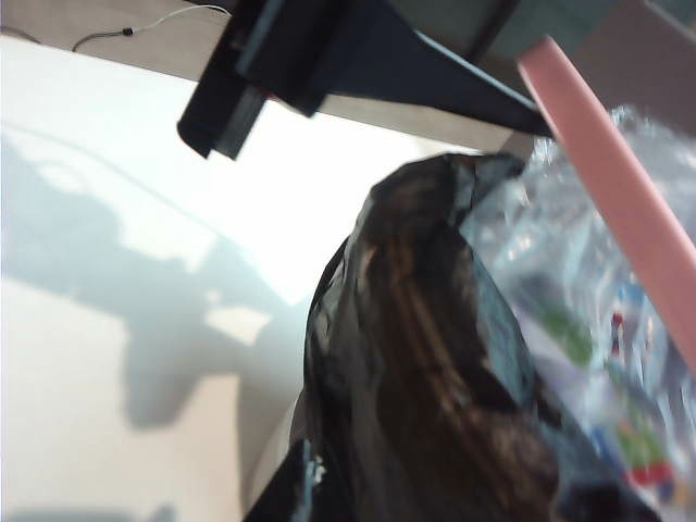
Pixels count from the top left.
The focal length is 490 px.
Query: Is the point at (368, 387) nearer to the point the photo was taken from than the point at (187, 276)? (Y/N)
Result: Y
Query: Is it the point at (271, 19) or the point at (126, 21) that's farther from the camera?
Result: point at (126, 21)
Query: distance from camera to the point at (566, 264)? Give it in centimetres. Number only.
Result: 19
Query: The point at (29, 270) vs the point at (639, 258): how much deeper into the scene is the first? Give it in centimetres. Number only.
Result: 28
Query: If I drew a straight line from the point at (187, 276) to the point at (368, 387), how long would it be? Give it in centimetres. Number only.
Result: 33
